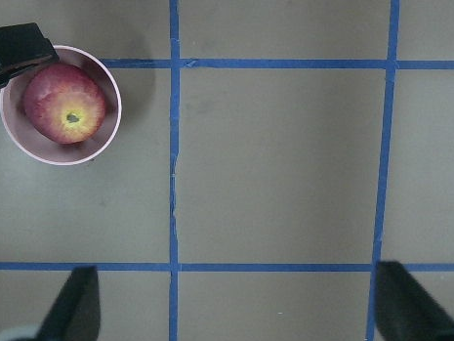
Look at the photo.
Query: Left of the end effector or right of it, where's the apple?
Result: Left
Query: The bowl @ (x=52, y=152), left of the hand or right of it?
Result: Left
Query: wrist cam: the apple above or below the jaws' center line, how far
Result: Up: 3.8 centimeters
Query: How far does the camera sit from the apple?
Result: 44.5 centimeters
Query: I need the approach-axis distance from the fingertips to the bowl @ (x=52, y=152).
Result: 31.0 centimeters
